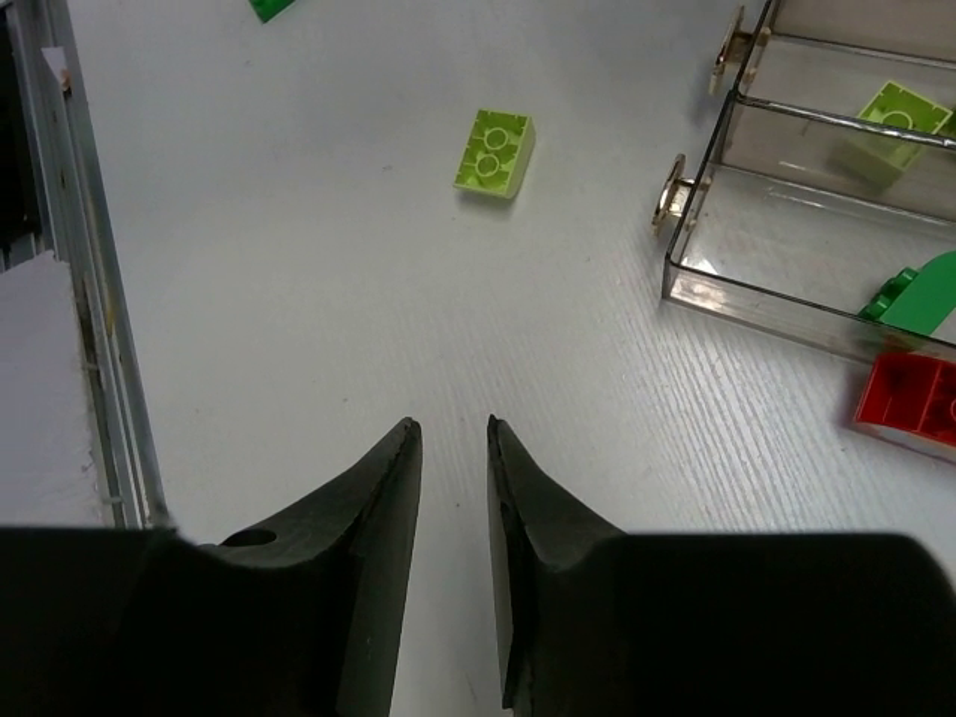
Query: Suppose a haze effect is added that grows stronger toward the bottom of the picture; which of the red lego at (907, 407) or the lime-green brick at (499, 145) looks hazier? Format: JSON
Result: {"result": "the red lego"}
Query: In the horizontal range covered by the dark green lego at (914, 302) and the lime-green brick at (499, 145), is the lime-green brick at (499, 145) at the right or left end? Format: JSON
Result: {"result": "left"}
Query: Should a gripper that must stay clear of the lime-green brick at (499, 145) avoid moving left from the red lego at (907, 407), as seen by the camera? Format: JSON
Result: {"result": "yes"}
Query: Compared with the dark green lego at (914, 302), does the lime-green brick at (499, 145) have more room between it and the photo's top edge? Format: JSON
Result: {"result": "no"}
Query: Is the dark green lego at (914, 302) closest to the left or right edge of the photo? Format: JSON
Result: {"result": "right"}
